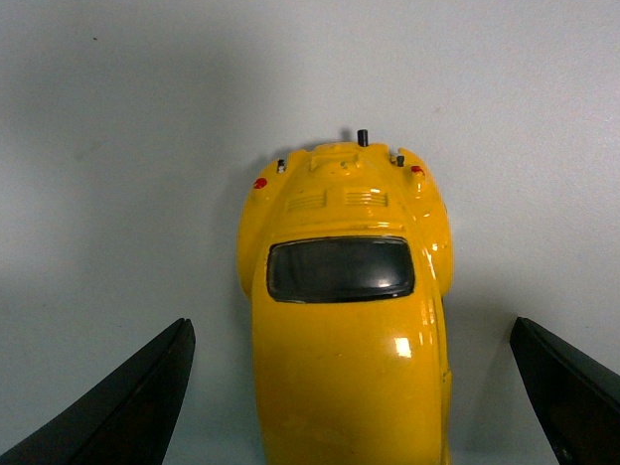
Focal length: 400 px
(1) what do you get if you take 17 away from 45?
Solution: 28
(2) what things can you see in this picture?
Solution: a toy car on a plain surface, with two dark gripper fingertips at the lower edges.
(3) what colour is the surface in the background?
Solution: light grey
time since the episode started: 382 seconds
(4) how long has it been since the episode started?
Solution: 382 seconds
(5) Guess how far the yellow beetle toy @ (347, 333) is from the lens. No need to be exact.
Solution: about 7 cm
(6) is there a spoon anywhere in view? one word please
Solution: no
